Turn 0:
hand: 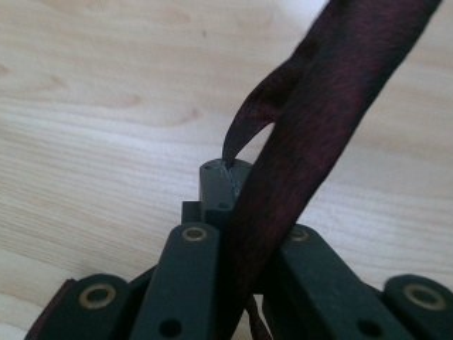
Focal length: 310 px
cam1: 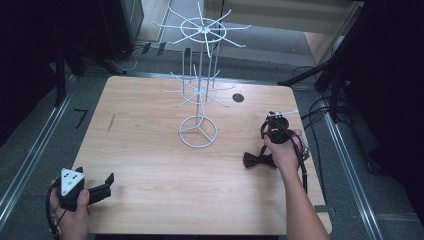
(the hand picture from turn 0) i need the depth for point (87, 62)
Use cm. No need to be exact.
17 cm
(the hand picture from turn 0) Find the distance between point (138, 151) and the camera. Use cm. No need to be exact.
16 cm
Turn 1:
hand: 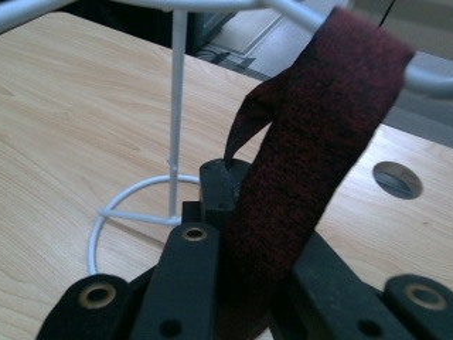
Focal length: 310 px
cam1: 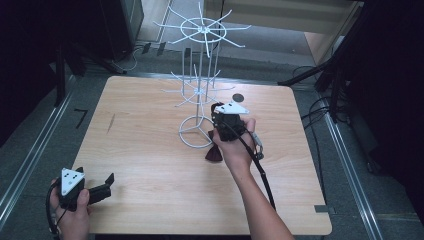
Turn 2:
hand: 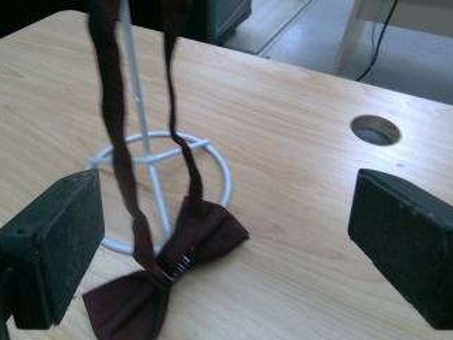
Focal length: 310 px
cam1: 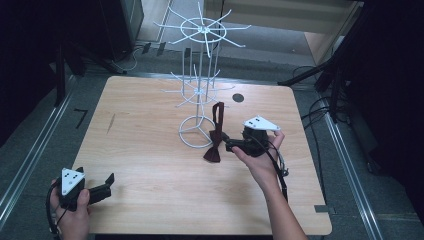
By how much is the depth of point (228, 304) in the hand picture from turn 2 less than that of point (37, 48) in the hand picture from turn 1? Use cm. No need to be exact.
20 cm
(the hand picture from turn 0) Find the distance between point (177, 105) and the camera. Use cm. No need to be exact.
17 cm
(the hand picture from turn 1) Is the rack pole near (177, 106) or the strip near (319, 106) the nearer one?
the strip
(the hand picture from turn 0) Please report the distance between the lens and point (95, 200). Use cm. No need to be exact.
15 cm
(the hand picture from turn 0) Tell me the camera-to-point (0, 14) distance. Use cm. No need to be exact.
18 cm
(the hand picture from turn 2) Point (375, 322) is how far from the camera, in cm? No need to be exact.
21 cm
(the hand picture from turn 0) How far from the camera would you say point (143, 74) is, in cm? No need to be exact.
17 cm
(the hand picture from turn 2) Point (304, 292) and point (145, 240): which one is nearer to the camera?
point (145, 240)
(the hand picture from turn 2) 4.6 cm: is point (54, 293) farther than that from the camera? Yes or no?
yes
